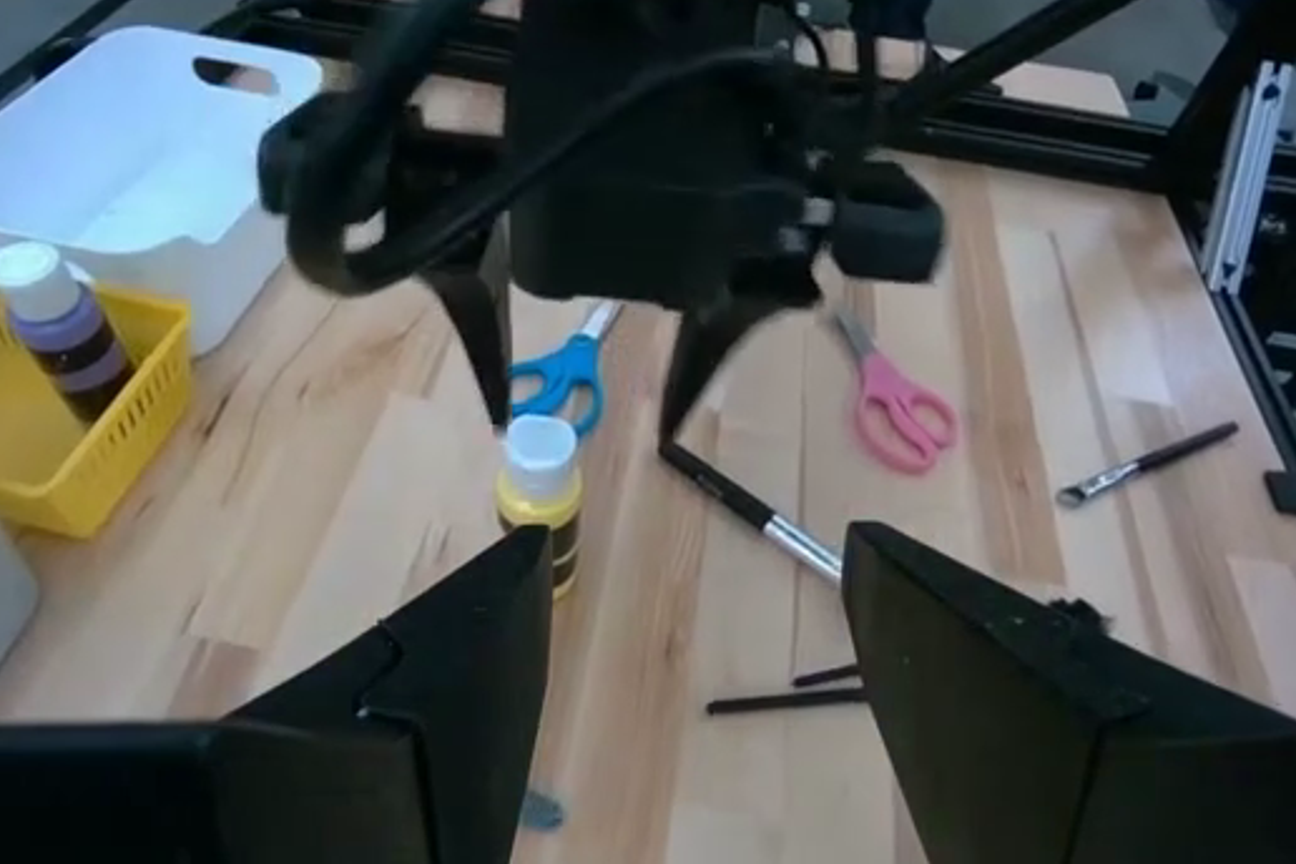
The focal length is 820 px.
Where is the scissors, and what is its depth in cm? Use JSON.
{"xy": [915, 438], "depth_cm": 44.0}
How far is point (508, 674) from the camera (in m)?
0.078
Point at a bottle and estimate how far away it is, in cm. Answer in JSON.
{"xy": [61, 327], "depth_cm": 34.2}
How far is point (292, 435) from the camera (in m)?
0.411
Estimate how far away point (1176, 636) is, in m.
0.379
